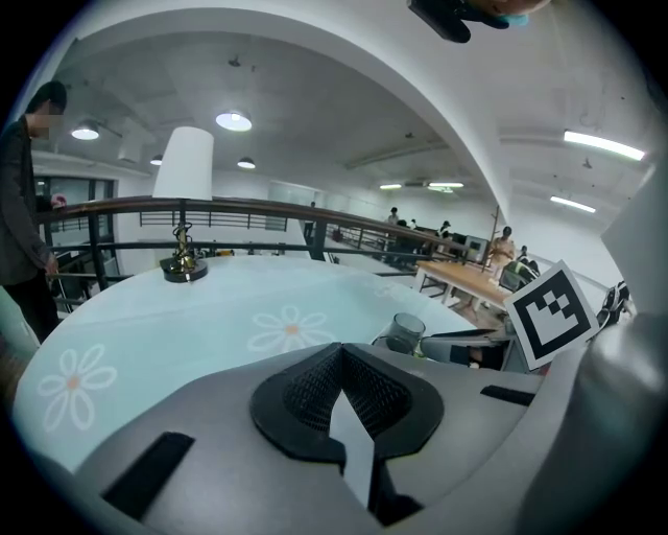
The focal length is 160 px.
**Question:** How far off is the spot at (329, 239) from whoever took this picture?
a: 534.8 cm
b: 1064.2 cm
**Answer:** a: 534.8 cm

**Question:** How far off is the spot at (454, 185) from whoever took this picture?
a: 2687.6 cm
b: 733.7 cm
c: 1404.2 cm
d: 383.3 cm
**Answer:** d: 383.3 cm

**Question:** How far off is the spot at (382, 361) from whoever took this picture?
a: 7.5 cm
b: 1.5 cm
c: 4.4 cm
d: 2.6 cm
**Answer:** a: 7.5 cm

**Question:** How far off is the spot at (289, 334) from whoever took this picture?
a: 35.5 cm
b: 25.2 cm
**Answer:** b: 25.2 cm

